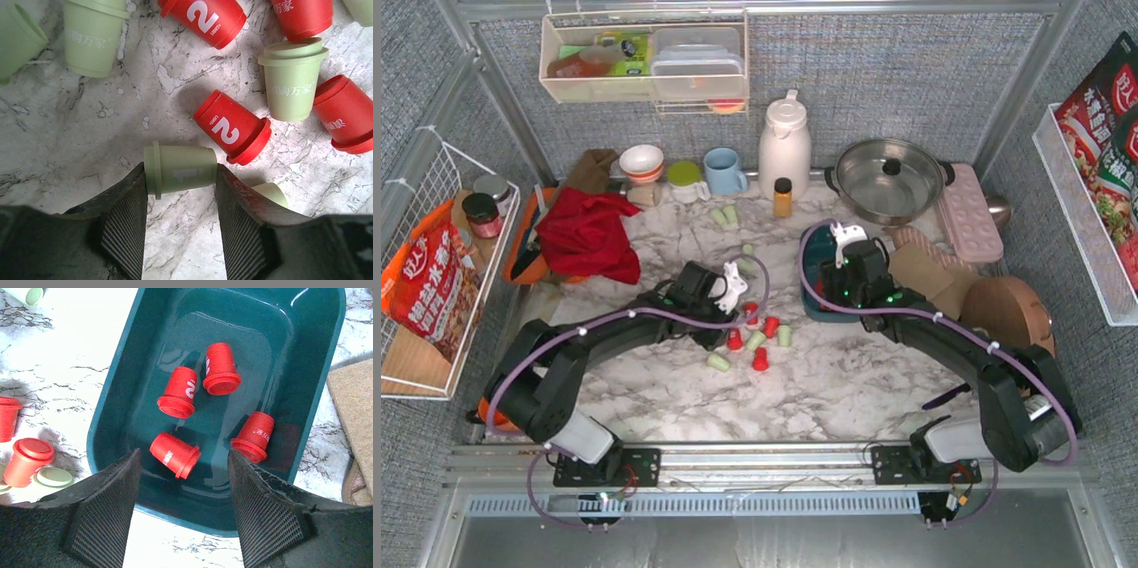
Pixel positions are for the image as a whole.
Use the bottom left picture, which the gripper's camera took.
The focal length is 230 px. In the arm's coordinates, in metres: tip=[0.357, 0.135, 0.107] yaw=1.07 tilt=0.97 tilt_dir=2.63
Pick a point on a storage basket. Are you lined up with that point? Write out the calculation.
Storage basket: pixel (117, 387)
Spot straight below the gripper: (180, 455)
Offset right in the image: about -0.052 m
Offset up in the image: about 0.056 m
Image right, in the arm's axes = (cos(yaw), sin(yaw)) = (cos(1.07), sin(1.07)) = (0.480, 0.877)
Image up, in the arm's axes = (-sin(yaw), cos(yaw)) = (-0.877, 0.480)
Move = offset right * image right + offset up * image up = -0.052 * (0.480, 0.877) + 0.056 * (-0.877, 0.480) = (-0.074, -0.019) m
Goal = tip + move = (0.357, 0.135) + (-0.074, -0.019) = (0.283, 0.116) m
Distance to move = sqrt((-0.074)^2 + (-0.019)^2) = 0.076 m
Lined up (within 0.02 m)? 0.076 >= 0.02, so no
